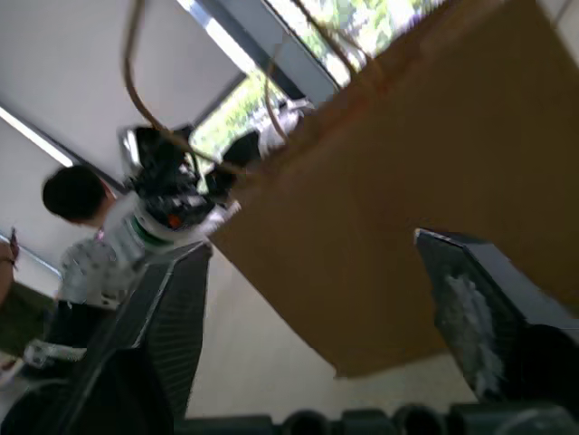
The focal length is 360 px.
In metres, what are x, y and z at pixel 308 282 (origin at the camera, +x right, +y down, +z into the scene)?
(0.014, 0.039, 0.218)

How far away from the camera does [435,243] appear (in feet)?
0.30

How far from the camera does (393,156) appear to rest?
0.16m

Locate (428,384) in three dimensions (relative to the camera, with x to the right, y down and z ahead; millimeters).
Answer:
(90, 105, 223)

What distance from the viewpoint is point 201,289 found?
0.308 feet

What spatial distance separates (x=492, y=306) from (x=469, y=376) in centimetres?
2.0

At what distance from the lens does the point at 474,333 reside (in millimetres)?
72

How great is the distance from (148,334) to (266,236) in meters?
0.15

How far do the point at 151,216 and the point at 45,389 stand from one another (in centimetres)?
16.8

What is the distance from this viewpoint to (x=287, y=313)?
0.772 ft

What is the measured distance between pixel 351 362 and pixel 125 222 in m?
0.25

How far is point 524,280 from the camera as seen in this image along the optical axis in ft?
0.22

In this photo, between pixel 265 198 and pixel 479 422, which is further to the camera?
pixel 265 198

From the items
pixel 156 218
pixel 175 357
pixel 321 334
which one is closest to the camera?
pixel 175 357

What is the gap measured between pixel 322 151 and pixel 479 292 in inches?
4.40

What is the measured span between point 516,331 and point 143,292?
0.225 ft

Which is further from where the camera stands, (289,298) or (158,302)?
(289,298)

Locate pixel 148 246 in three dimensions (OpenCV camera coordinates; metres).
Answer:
(-0.134, 0.029, 0.352)

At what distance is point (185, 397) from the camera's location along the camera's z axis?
0.07 metres

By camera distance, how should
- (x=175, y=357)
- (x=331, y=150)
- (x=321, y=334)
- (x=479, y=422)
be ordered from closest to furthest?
(x=479, y=422) → (x=175, y=357) → (x=331, y=150) → (x=321, y=334)

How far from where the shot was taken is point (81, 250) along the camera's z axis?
1.140 feet

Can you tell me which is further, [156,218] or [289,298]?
[156,218]

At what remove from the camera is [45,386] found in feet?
0.96
